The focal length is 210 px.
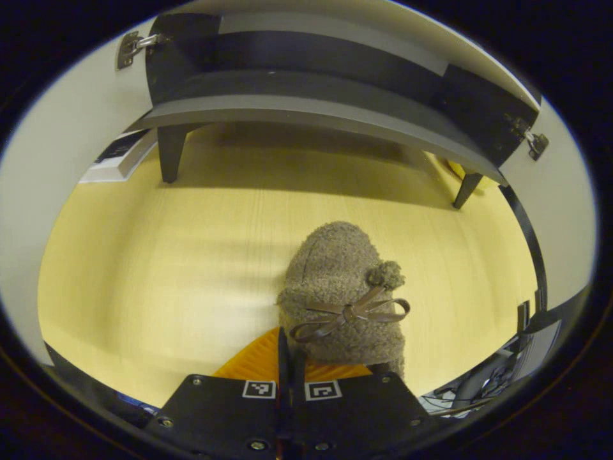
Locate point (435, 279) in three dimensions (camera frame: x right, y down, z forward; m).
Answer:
(0.157, 0.066, 0.203)

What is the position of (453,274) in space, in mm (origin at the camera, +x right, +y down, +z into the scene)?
(195, 64, 212)

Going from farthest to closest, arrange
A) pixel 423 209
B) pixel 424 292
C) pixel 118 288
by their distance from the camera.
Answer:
pixel 423 209 → pixel 424 292 → pixel 118 288

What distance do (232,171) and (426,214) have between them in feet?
0.898

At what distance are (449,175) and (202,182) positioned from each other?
467mm

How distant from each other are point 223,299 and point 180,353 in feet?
0.234

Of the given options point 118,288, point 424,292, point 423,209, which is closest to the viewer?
point 118,288

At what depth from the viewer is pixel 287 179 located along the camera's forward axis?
24.1 centimetres

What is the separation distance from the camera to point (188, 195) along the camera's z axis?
0.203m

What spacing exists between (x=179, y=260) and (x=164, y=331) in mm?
78

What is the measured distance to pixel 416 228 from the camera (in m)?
0.239

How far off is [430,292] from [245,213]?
22.9cm

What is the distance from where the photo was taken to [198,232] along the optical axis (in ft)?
0.596

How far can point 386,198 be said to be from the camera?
25.8 cm

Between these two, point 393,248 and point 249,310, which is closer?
point 249,310

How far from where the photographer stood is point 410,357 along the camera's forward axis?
14.7 centimetres

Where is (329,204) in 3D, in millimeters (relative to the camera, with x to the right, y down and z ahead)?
(27, -34, 232)

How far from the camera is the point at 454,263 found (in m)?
0.222

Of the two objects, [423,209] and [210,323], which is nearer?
[210,323]

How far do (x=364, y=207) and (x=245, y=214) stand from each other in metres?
0.139

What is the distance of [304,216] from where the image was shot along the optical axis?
0.217 m

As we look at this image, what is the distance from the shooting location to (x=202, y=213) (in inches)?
7.64
